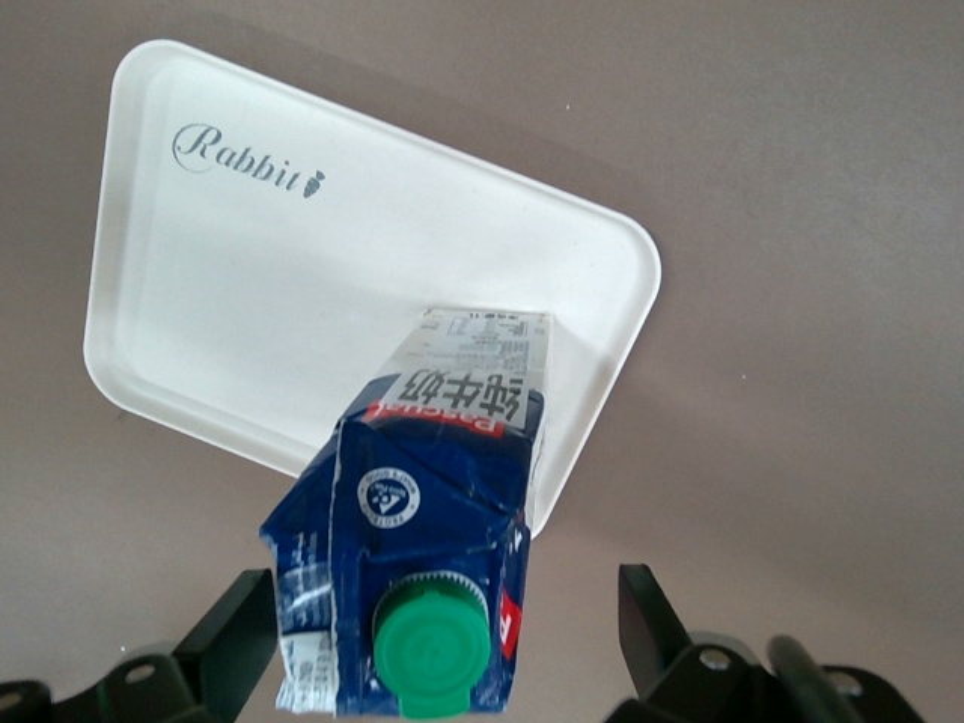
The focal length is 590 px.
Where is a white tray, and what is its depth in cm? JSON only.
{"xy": [258, 286], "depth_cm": 33.9}
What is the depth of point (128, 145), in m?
0.317
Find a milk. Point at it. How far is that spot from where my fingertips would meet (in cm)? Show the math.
Where the fingertips would meet: at (447, 576), depth ≈ 16.4 cm
Milk: at (437, 499), depth ≈ 16.0 cm
Forward = object depth - fingertip depth = 16.0 - 16.4 = -0.4 cm
Right of the fingertips ≈ -0.2 cm
Down from the fingertips ≈ -2.3 cm
Total distance = √(forward² + right² + down²) = √((-0.4)² + (-0.2)² + (-2.3)²) = 2.3 cm
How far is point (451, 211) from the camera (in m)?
0.311
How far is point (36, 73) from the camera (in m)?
0.316
